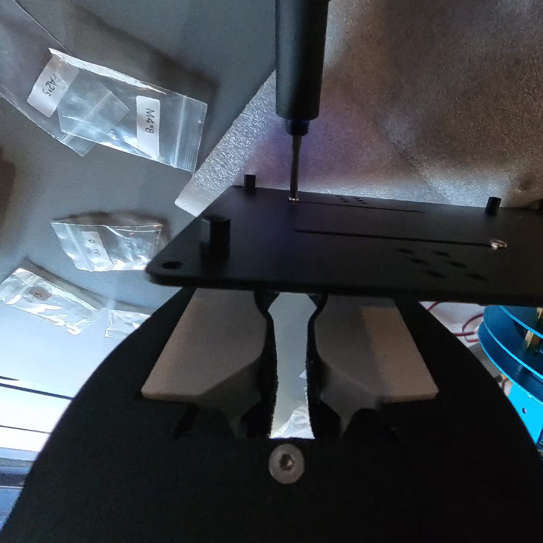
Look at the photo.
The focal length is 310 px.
Depth reading at the surface at (325,229)?
3.7 in
Who is nearer to the camera, the surface at (337,132) or the surface at (161,194)?
the surface at (337,132)
Which is the more distant of the surface at (455,398) and the surface at (166,116)?
the surface at (166,116)
